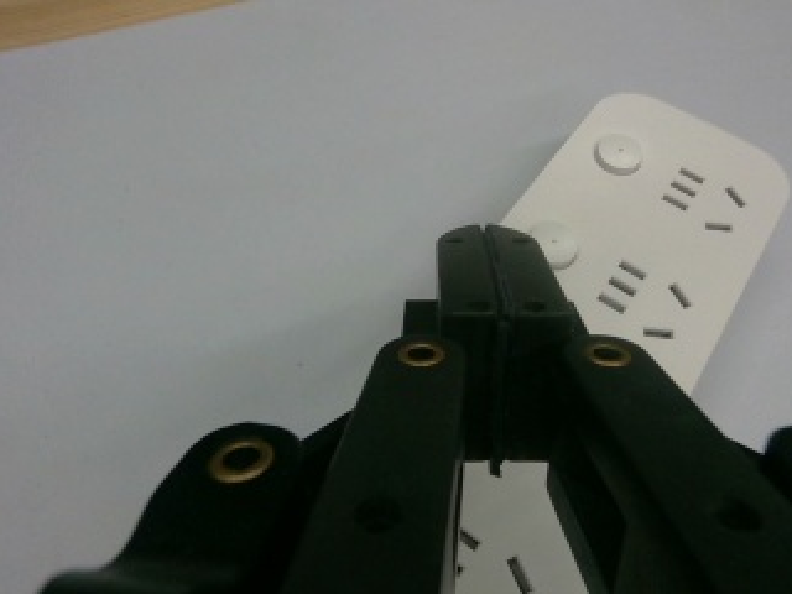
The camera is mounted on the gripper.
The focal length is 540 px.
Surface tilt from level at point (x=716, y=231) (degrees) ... 1
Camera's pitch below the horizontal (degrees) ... 63
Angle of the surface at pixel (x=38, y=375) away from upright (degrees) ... 90
